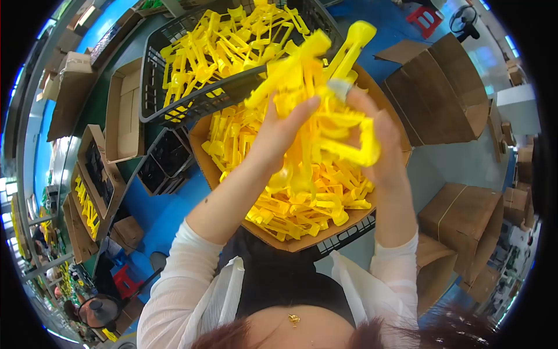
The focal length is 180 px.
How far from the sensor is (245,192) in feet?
0.751

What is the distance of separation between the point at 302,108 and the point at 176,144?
3.179 feet

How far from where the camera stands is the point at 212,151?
0.563 m

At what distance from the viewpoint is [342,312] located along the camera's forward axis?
0.174m

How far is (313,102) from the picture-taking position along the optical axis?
194mm

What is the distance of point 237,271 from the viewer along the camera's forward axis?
24.1cm

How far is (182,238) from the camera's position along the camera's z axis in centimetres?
24.9

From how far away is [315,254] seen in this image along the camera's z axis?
0.628m

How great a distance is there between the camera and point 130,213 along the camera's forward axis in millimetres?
1220

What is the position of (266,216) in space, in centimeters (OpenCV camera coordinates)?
(-2.2, 11.8, 54.3)

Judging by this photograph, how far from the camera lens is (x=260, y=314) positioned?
174 millimetres

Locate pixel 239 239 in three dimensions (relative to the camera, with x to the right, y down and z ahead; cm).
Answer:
(-10.6, 19.6, 53.5)

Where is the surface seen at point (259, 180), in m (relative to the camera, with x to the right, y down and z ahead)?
(-0.018, 0.004, 0.231)
